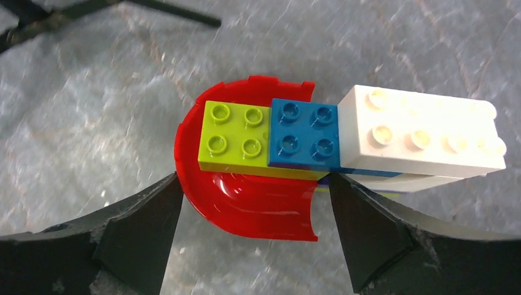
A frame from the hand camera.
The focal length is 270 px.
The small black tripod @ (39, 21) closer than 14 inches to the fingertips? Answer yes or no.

yes

